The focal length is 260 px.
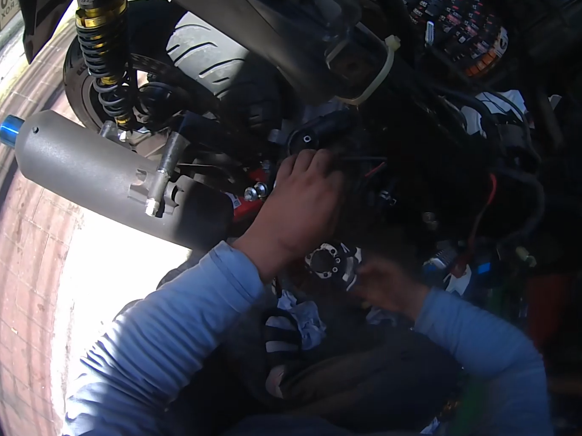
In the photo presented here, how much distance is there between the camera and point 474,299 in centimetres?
87.1

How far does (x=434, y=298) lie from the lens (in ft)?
1.078

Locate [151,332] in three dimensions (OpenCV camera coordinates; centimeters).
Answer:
(-12.9, 10.6, 20.0)

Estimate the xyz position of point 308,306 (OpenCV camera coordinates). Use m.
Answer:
(0.047, 0.251, 0.713)

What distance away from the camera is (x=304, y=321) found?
0.694m

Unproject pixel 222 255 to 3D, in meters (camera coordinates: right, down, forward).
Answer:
(-0.067, 0.037, 0.249)

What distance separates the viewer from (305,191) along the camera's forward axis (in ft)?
0.937

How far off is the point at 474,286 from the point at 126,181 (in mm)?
1159

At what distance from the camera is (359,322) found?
0.679 metres

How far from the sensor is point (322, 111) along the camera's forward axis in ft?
1.244

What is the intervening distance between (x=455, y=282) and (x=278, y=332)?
69.4cm

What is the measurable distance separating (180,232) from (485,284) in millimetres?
1100

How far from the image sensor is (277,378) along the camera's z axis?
564 millimetres

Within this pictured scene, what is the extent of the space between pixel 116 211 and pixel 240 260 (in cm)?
21.1

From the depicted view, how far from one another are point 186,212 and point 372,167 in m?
0.281

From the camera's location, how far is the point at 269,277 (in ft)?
0.866

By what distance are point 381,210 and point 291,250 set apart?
0.590 ft

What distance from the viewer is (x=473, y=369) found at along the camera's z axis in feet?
0.884
